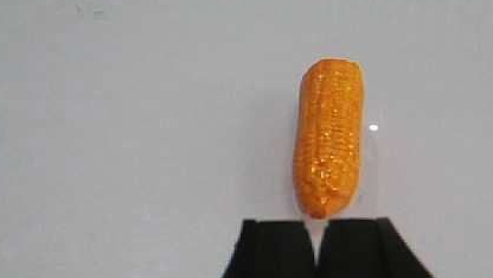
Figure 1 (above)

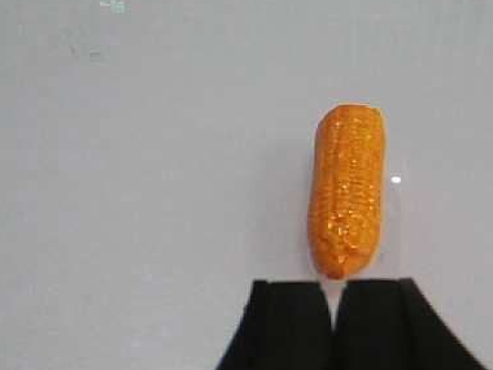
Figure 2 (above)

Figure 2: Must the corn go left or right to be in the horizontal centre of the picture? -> Left
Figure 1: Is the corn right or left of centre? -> Right
